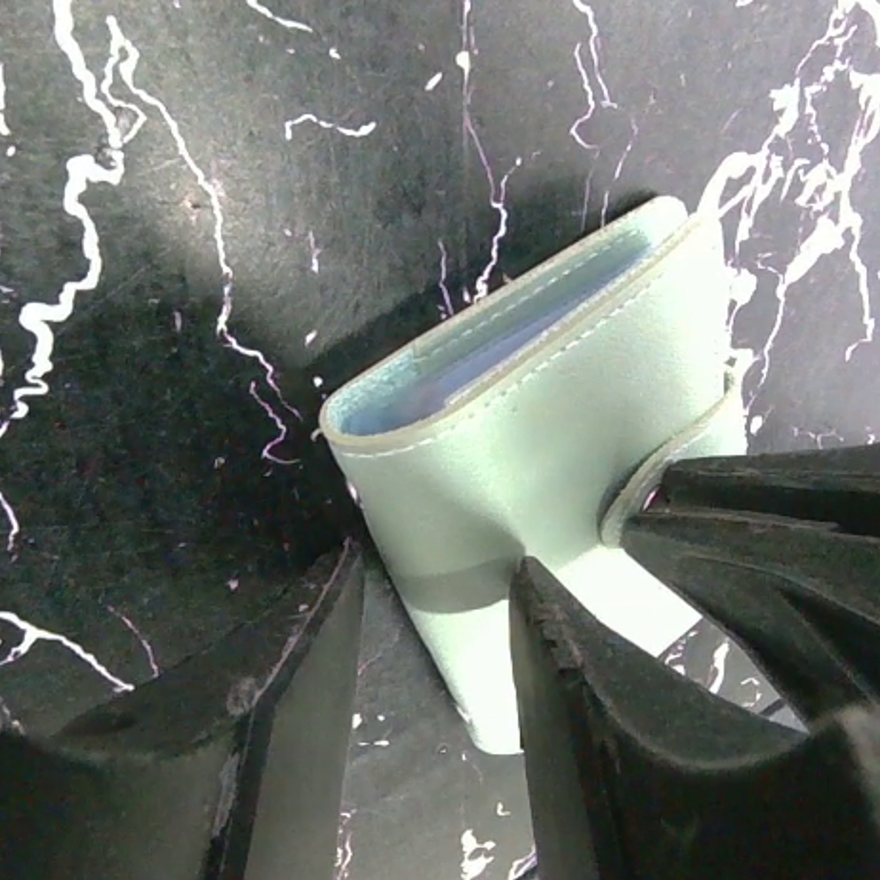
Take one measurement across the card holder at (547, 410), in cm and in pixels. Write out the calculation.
True size ≈ 7.9 cm
Opposite edges: (394, 584), (738, 387)
Size in pixels = √((738 − 394)² + (584 − 387)²) = 396 px
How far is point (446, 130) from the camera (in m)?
0.119
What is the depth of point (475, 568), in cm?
14.5
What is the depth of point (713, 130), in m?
0.148
